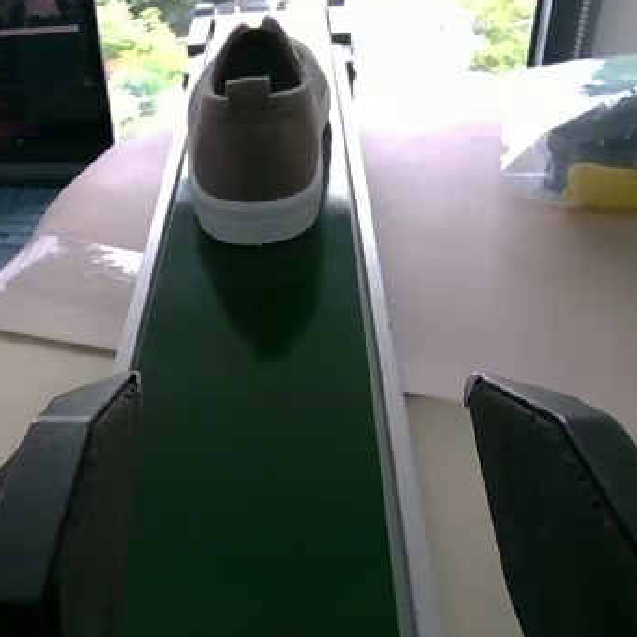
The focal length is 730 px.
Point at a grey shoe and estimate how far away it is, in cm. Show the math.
Location: (260, 97)
Edge pixels: (258, 28), (258, 244)
Apparent span = 244 - 28 = 216 px
Actual span ≈ 8.8 cm
Depth = focal length × actual span / apparent span = 730 × 8.8 / 216 = 29.7 cm
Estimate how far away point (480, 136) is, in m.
0.52
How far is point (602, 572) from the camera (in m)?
0.07
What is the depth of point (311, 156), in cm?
30.1
